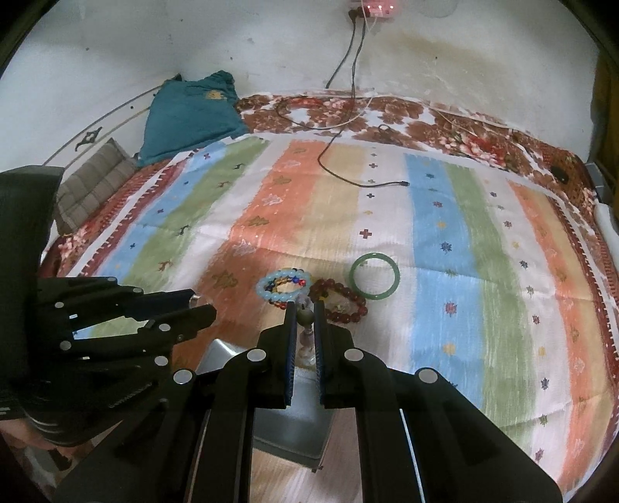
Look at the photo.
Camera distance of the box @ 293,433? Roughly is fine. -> 0.21 m
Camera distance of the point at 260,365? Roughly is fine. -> 0.07 m
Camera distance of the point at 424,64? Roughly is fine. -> 0.60 m
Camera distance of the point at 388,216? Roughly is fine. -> 0.41 m
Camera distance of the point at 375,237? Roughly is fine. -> 0.38 m
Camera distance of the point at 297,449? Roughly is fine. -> 0.19 m
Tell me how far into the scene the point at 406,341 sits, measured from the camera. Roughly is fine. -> 0.27 m
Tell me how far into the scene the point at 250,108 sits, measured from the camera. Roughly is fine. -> 0.82 m
